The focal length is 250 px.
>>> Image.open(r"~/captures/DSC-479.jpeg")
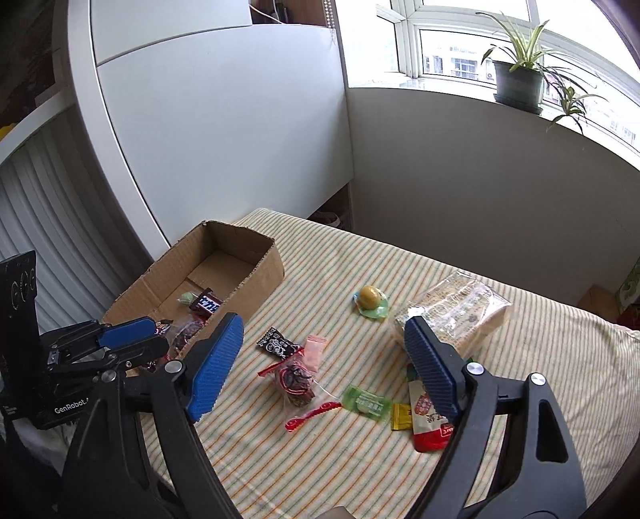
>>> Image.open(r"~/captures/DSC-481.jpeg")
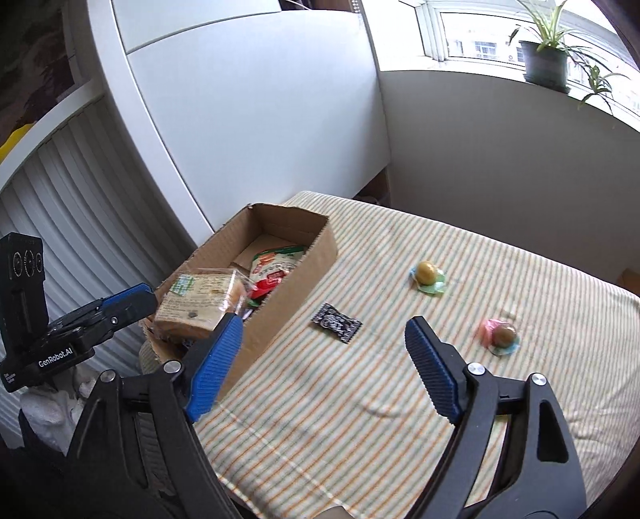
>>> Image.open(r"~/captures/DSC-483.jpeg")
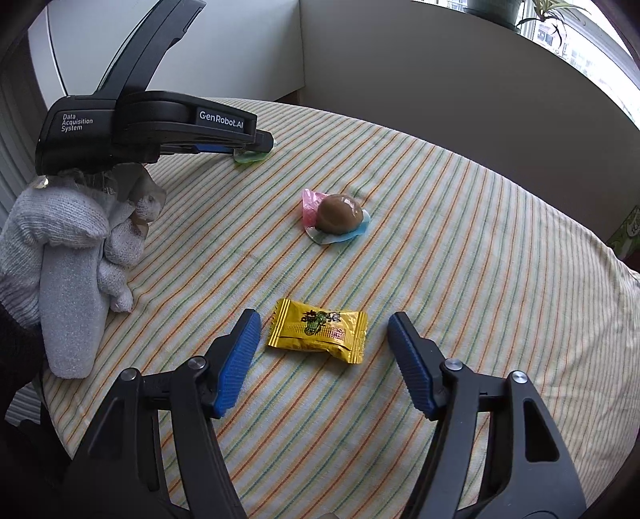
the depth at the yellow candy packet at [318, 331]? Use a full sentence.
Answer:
As far as I can tell, the yellow candy packet at [318, 331] is 109 mm from the camera.
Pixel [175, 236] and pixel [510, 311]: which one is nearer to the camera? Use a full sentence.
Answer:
In the comparison between pixel [175, 236] and pixel [510, 311], the closer to the camera is pixel [510, 311].
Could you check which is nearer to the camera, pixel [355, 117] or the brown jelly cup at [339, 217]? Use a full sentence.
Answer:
Of pixel [355, 117] and the brown jelly cup at [339, 217], nearest the camera position is the brown jelly cup at [339, 217].
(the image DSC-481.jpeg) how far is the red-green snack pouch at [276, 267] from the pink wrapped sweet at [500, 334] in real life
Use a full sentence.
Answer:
The estimated distance from the red-green snack pouch at [276, 267] to the pink wrapped sweet at [500, 334] is 274 mm.
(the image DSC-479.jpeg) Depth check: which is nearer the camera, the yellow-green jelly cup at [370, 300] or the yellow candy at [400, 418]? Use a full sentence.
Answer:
Of the yellow-green jelly cup at [370, 300] and the yellow candy at [400, 418], the one in front from the camera's view is the yellow candy.
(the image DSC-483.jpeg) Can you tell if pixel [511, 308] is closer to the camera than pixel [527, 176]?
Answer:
Yes
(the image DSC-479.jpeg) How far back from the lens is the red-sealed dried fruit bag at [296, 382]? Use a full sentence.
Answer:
The red-sealed dried fruit bag at [296, 382] lies at roughly 199 mm from the camera.
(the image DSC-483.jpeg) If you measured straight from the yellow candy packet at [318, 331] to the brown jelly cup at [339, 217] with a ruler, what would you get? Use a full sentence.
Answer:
Between the yellow candy packet at [318, 331] and the brown jelly cup at [339, 217], the distance is 66 mm.
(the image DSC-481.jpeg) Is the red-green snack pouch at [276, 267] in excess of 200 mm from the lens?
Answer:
Yes
